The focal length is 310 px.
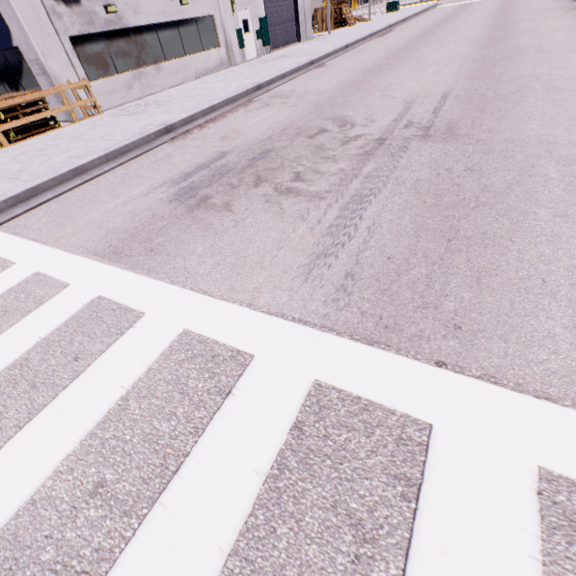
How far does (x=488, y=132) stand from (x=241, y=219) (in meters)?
4.87

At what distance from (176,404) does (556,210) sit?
180 inches

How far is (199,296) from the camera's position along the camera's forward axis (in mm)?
3356

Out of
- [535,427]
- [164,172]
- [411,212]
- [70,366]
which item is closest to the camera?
[535,427]

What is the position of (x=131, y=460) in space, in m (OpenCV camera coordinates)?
(-1.09, 1.20, 2.17)

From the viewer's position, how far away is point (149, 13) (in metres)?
13.6

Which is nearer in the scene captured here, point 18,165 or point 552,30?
point 18,165

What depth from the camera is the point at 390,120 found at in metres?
7.01

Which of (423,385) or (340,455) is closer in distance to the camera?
(340,455)

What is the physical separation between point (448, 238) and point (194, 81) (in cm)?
1635

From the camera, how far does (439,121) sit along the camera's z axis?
21.3 feet

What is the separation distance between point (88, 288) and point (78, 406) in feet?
5.65

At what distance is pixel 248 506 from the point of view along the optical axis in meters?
1.88

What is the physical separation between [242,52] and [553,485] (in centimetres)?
2427

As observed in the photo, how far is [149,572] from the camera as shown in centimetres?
172

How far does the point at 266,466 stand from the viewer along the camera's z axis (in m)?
2.03

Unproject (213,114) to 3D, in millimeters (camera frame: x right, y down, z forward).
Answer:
(-2389, -5580, 9714)

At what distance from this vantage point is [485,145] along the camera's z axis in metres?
5.28

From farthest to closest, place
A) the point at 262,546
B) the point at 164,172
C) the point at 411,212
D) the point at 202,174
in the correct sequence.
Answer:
the point at 164,172
the point at 202,174
the point at 411,212
the point at 262,546

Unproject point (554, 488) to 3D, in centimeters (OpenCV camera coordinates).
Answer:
(147, 111, 177)

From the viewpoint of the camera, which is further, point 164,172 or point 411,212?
point 164,172

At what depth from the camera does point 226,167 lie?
20.3 ft

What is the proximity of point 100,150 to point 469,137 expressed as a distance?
8278 mm
